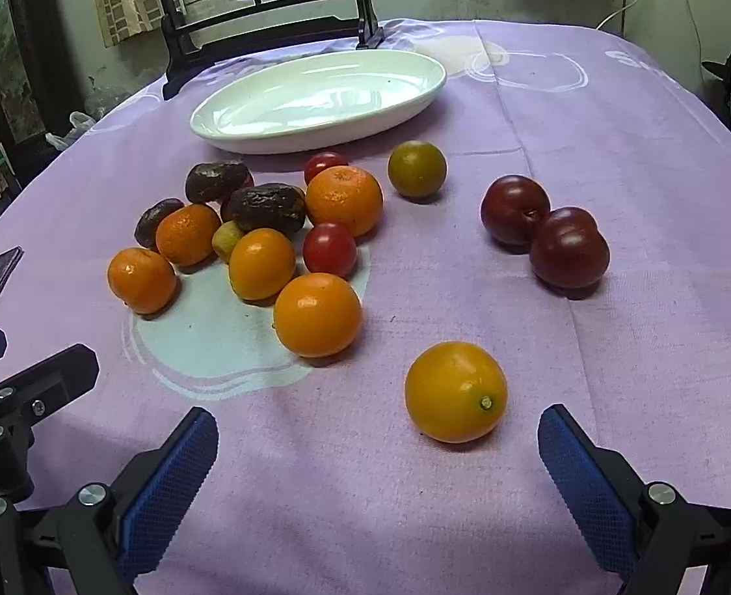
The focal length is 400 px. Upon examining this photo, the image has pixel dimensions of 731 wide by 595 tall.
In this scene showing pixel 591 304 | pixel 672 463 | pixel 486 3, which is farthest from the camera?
pixel 486 3

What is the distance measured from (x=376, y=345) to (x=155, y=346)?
0.409 ft

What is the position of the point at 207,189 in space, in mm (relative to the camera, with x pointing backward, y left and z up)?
(-228, 98, 67)

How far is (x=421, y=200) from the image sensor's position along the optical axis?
0.255 metres

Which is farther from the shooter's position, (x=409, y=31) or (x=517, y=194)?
(x=409, y=31)

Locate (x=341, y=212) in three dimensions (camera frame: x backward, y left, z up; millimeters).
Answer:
(-218, 13, 47)

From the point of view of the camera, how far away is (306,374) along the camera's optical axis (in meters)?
0.179

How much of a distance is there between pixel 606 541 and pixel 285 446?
12.6 centimetres

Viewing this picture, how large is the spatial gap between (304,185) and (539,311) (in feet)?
0.615

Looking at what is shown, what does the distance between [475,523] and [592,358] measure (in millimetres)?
90

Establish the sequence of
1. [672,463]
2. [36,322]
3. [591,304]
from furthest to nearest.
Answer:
1. [36,322]
2. [591,304]
3. [672,463]

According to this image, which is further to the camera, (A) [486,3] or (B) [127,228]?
(A) [486,3]

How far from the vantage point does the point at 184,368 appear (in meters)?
0.190

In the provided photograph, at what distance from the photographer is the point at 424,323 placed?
7.45 inches

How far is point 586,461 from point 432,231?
0.172 meters

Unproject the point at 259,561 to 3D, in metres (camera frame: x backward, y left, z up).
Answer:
(-0.124, 0.041, -0.099)

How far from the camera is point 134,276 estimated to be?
0.660ft

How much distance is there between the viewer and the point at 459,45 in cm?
46.0

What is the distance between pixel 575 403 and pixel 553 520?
0.051 m

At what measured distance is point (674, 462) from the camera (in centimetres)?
11.8

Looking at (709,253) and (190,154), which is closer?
(709,253)

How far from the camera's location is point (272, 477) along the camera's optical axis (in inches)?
5.81

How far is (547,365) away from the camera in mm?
162
